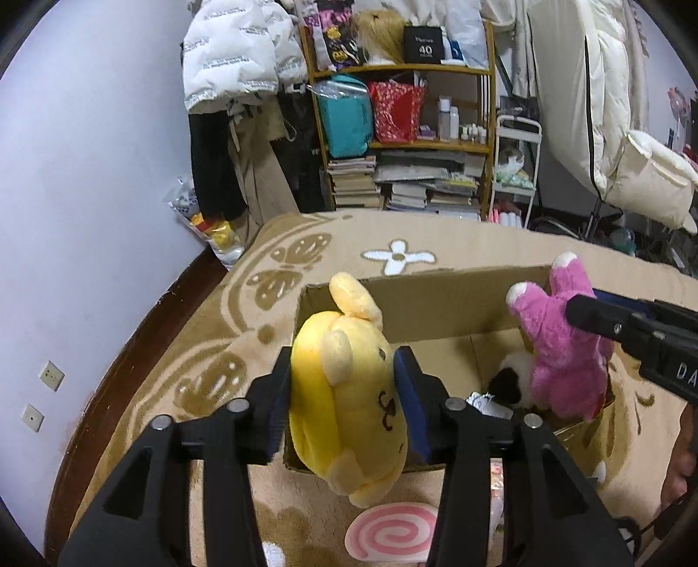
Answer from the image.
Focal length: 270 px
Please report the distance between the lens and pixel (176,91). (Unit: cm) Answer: 77.6 centimetres
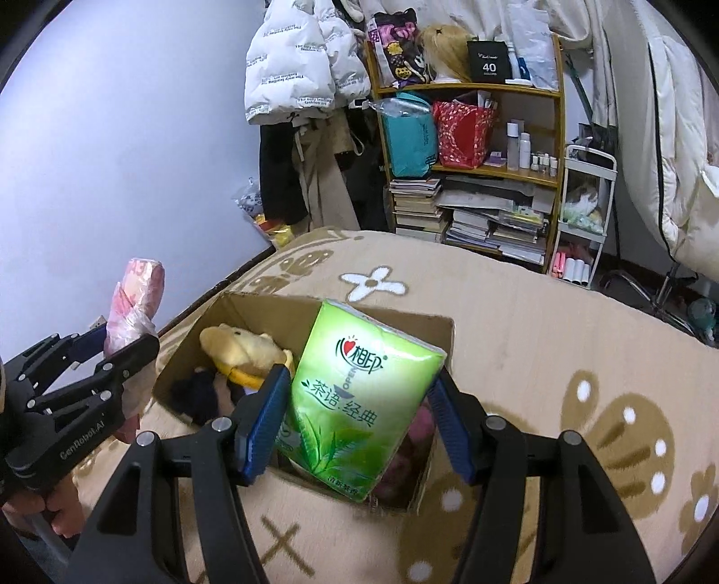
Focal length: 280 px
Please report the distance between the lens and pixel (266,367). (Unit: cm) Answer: 26.3 centimetres
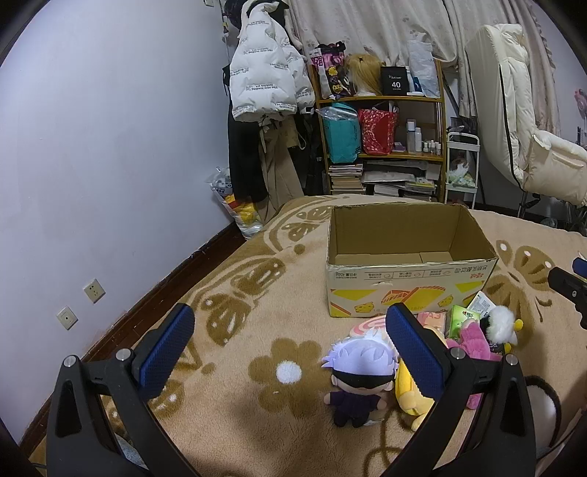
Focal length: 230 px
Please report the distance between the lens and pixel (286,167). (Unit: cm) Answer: 122.9 centimetres
